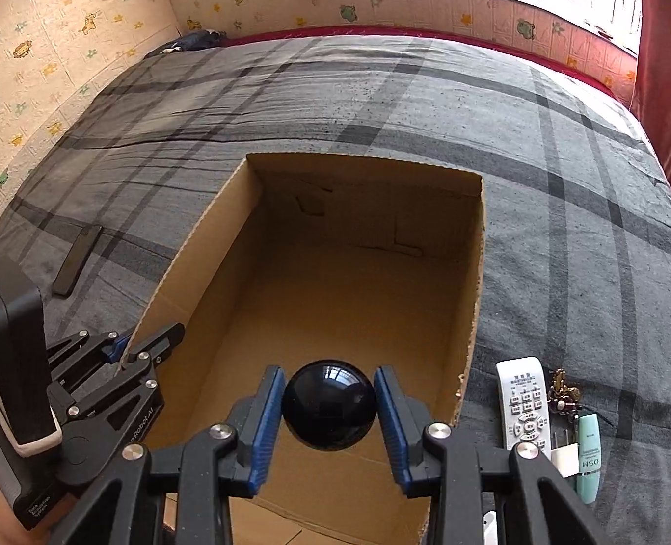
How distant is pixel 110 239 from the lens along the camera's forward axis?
0.407 metres

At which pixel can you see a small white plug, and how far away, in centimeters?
[564, 461], 16.1 centimeters

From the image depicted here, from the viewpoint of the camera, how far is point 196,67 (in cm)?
78.4

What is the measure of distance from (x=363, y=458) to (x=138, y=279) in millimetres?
355

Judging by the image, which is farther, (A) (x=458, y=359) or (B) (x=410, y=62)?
(B) (x=410, y=62)

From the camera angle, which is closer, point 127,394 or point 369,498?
point 127,394

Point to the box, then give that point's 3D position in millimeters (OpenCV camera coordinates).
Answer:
[476, 270], at (90, -2, 178)

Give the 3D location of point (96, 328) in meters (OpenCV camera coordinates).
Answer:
(-0.328, 0.070, 0.314)

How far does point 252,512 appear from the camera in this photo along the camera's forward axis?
17.9 centimetres

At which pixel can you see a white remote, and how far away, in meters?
(525, 407), 0.198 meters

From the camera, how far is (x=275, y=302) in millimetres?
302

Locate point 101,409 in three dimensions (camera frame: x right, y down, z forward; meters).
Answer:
(-0.131, 0.074, 0.119)

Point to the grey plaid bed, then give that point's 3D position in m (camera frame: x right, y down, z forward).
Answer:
[581,201], at (0.354, -0.111, 0.320)

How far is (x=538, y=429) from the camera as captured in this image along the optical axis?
187mm

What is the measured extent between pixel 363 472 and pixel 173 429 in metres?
0.174

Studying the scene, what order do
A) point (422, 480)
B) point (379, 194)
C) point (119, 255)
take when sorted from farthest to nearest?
1. point (119, 255)
2. point (379, 194)
3. point (422, 480)

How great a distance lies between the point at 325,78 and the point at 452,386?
2.117 ft

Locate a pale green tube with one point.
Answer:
[589, 452]

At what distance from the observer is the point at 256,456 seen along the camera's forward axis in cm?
6.5

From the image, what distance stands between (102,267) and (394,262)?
433mm

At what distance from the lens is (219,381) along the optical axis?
26.3 cm

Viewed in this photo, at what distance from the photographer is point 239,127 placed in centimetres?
51.9
